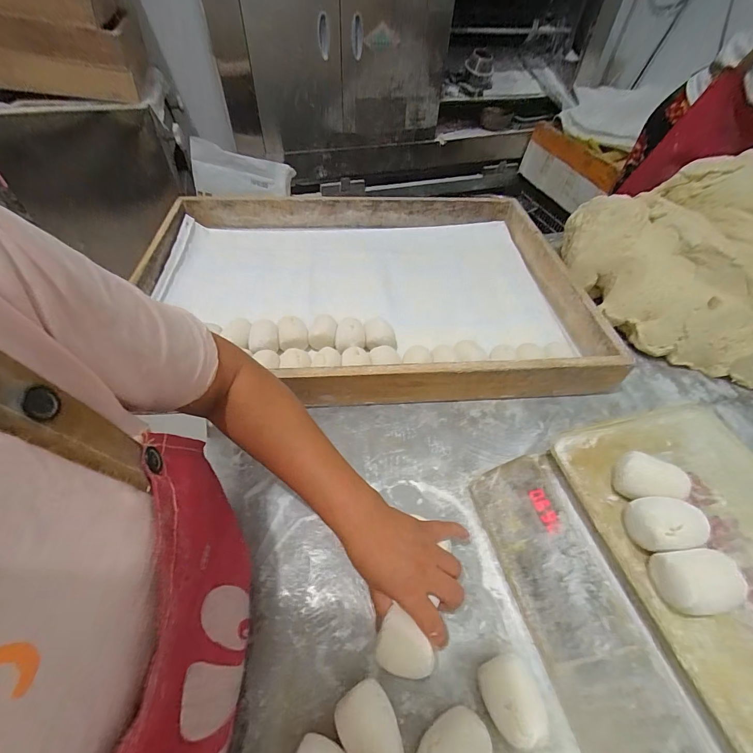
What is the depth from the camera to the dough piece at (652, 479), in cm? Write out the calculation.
Opposite edges: (611, 480), (691, 480)
Physical span across the view ≈ 8.2 cm
Span in pixels = 691 - 611 = 80 px
Focal length ≈ 350 px
Distance = focal length × physical span / span in pixels = 350 × 8.2 / 80 = 35.9 cm
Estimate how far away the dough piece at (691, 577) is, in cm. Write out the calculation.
Opposite edges: (651, 581), (746, 581)
Physical span across the view ≈ 8.2 cm
Span in pixels = 746 - 651 = 95 px
Distance = focal length × physical span / span in pixels = 350 × 8.2 / 95 = 30.2 cm
